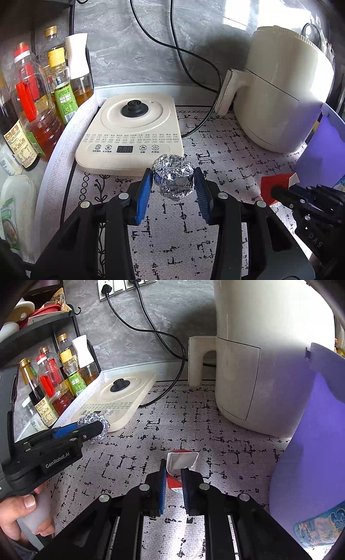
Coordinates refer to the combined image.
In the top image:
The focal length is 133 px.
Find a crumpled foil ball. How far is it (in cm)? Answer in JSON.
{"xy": [173, 179], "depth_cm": 10.5}
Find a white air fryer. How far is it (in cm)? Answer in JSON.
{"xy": [280, 97], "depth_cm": 16.7}
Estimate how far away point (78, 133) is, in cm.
22.0
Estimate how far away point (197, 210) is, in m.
0.15
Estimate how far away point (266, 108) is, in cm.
20.0
